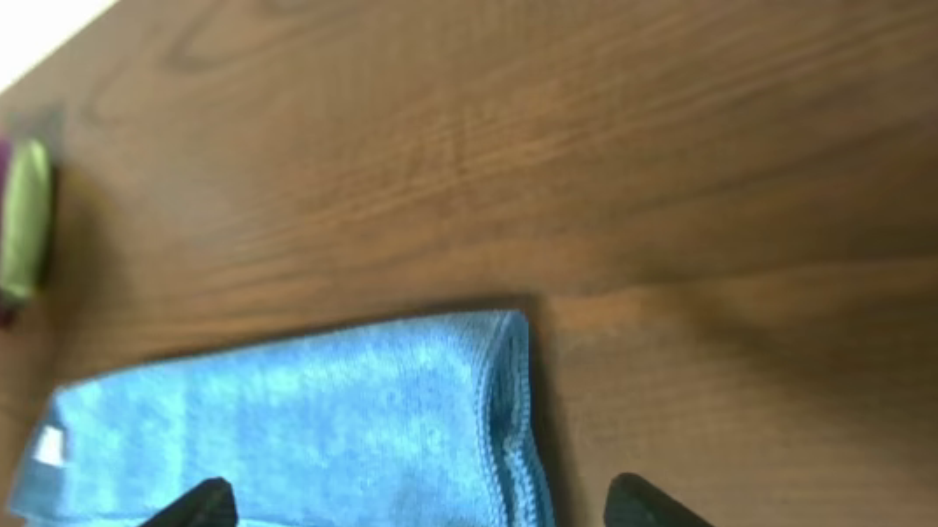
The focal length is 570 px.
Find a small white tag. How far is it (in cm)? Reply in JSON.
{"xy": [49, 447], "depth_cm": 33.1}
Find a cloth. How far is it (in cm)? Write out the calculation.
Position in the image: (25, 219)
Opposite edges: (15, 306), (34, 140)
Size in the image = sqrt((34 - 15)^2 + (306 - 140)^2) = 167 px
Physical size: about 13.4 cm
Distance = focal length * physical size / size in the image = 570 * 13.4 / 167 = 45.7 cm
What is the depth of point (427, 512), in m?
0.198
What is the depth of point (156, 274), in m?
0.348
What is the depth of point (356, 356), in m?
0.229
